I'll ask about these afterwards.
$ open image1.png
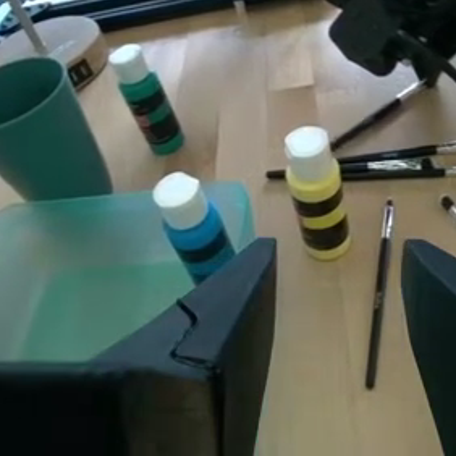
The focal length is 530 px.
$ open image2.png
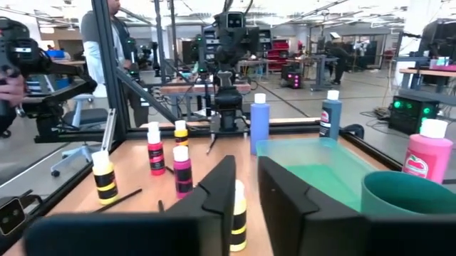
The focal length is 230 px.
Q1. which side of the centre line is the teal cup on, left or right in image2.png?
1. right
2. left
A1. 1.

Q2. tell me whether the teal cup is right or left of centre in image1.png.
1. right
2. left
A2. 2.

